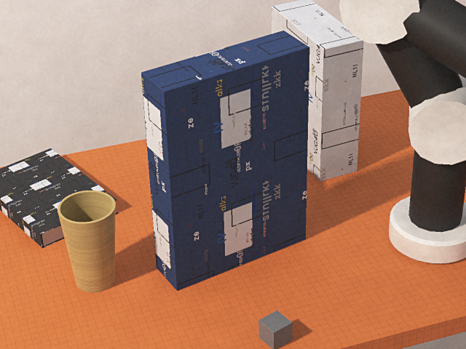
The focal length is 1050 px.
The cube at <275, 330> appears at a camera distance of 1.17 metres.
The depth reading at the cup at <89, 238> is 1.22 metres.
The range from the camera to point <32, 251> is 1.35 metres.
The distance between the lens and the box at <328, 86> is 1.39 metres.
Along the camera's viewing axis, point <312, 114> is 1.44 metres out.
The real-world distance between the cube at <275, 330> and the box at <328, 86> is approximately 0.37 metres.
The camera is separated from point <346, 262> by 1.32 metres.
